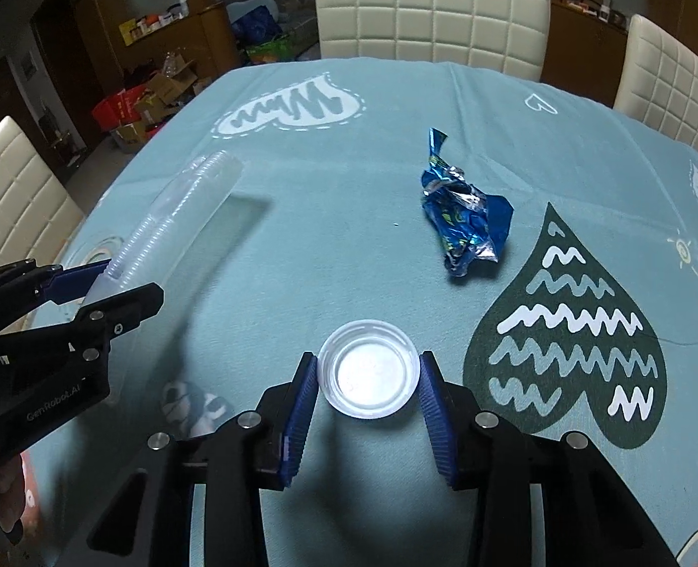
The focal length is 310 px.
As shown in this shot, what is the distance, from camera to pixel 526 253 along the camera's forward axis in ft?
0.557

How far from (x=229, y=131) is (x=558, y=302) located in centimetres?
33.2

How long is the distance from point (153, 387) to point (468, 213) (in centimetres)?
21.0

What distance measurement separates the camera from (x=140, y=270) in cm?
14.5

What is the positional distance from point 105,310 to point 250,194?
142mm

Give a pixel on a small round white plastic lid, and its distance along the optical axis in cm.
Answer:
(368, 374), 11.9 cm

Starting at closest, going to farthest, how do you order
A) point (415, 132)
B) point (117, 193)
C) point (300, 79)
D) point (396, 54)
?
point (415, 132), point (117, 193), point (300, 79), point (396, 54)

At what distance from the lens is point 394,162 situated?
0.223m

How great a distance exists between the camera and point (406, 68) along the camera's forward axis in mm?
334

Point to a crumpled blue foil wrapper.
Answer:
[463, 218]

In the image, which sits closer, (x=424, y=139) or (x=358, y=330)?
(x=358, y=330)

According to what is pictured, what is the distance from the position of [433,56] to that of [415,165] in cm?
37.2

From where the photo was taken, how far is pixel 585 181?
20.1cm

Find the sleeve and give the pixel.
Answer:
(182, 203)

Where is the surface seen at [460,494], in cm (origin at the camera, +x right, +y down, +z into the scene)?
(4.8, 9.5, 10.9)

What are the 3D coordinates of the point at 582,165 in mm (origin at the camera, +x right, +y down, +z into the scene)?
(215, -112, 212)

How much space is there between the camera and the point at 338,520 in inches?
4.29

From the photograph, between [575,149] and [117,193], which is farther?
[117,193]

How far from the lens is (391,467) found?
0.393 ft

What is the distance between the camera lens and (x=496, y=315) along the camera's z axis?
152mm
